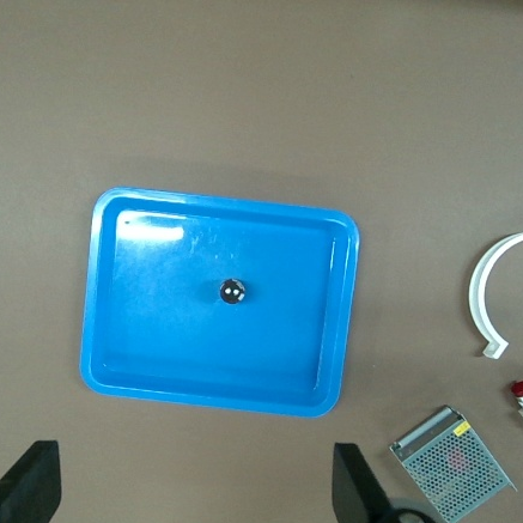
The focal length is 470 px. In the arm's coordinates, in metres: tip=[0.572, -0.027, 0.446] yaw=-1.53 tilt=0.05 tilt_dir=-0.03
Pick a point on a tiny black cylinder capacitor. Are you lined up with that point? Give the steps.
Tiny black cylinder capacitor: at (233, 291)
Where the gripper would land: (217, 325)
Error right in the picture ≈ 0.022 m
Error up in the picture ≈ 0.047 m
Picture right, in the arm's axes = (cos(yaw), sin(yaw)) = (cos(-1.53), sin(-1.53)) = (0.041, -0.999)
Picture up, in the arm's axes = (-sin(yaw), cos(yaw)) = (0.999, 0.041)
Move = error right · picture right + error up · picture up = 0.022 · (0.041, -0.999) + 0.047 · (0.999, 0.041) = (0.048, -0.020) m
Target = tip + move = (0.572, -0.027) + (0.048, -0.020) = (0.620, -0.047) m
Distance to move = √(0.048² + (-0.020)²) = 0.052 m
Lined up (within 0.02 m)? 0.052 ≥ 0.02, so no
